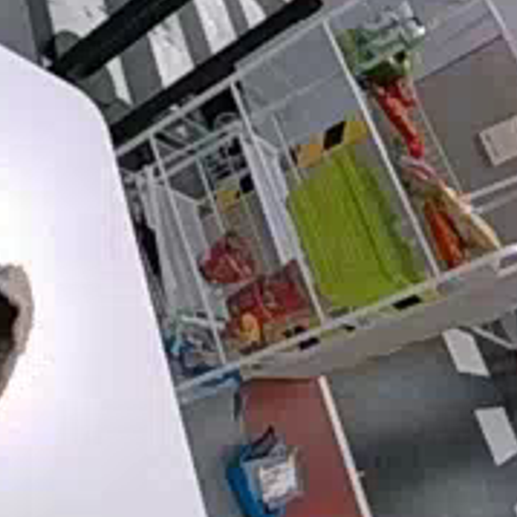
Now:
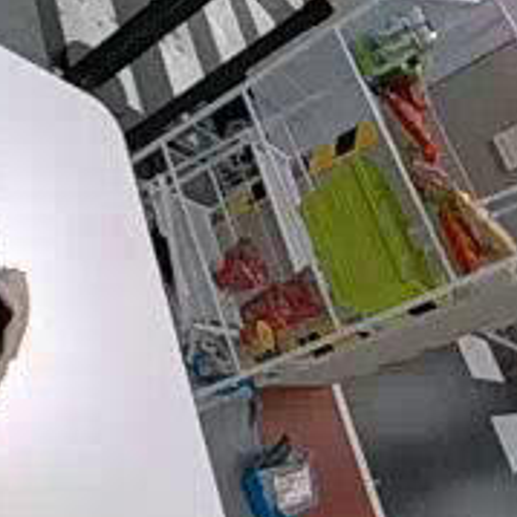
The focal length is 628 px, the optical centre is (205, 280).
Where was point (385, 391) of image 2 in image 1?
[371, 384]
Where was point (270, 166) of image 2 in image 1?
[257, 159]
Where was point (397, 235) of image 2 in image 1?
[382, 229]
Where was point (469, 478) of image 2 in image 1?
[453, 470]
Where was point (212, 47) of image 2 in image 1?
[202, 39]
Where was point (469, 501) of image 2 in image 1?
[452, 493]
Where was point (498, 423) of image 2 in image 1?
[482, 416]
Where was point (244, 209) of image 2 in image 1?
[231, 202]
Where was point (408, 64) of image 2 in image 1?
[396, 59]
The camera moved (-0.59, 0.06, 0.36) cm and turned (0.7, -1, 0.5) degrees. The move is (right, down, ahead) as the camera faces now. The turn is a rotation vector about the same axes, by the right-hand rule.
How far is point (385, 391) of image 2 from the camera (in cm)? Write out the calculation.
Match in image 1: (371, 384)
Lens distortion: small
With the camera's turn undone = (371, 384) rotated by (-0.7, 1, -0.5) degrees = (384, 391)
Parallax in x = 384 - 385 = -1 px, too small to triangulate
Depth ≈ 372.1 cm
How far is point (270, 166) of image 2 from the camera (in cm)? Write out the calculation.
Match in image 1: (257, 159)
Lens distortion: small
With the camera's turn undone = (257, 159) rotated by (-0.7, 1, -0.5) degrees = (267, 166)
Parallax in x = 267 - 270 = -3 px, too small to triangulate
Depth ≈ 201.5 cm
